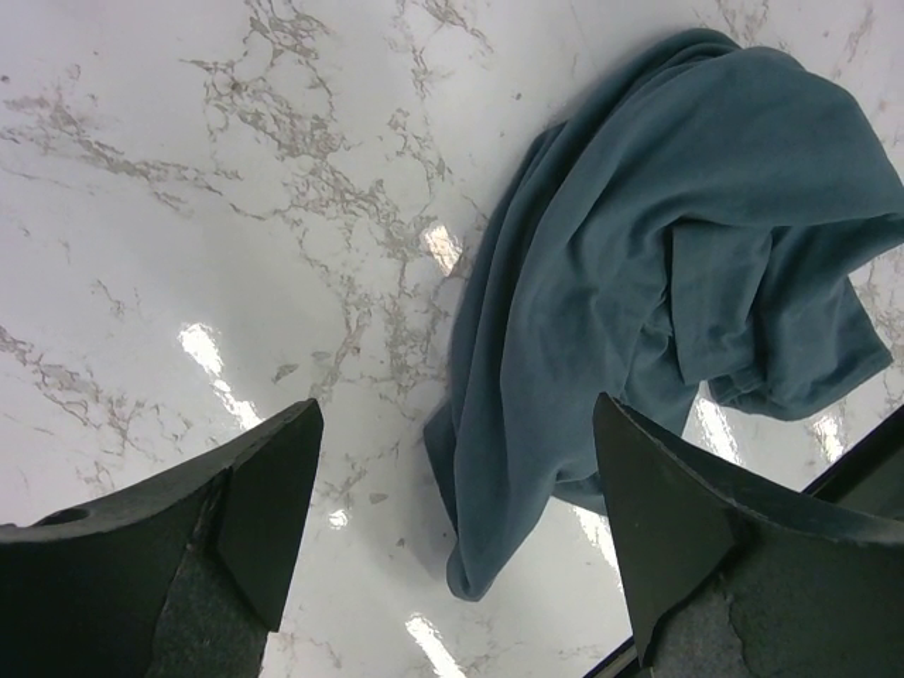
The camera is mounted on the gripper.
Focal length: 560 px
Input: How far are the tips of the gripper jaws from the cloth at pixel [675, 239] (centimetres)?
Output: 21.3
